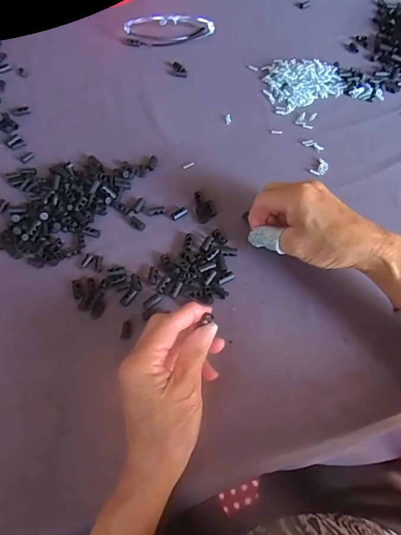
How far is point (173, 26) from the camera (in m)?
0.540
